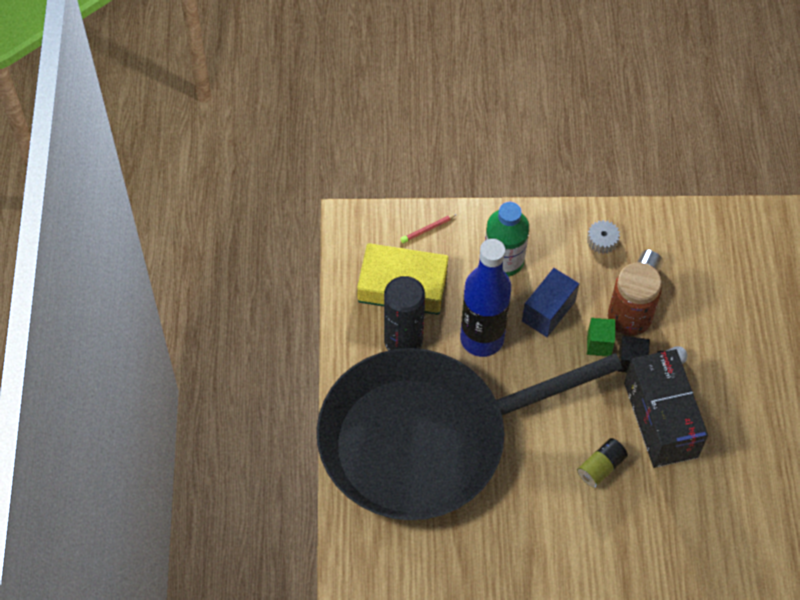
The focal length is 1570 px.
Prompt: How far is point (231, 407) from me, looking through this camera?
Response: Approximately 2.78 metres.

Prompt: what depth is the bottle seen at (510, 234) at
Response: Somewhere near 2.09 metres.

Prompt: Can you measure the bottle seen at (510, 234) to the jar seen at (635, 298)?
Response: Best guess: 0.19 metres.

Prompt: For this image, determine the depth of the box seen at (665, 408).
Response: Approximately 2.00 metres.

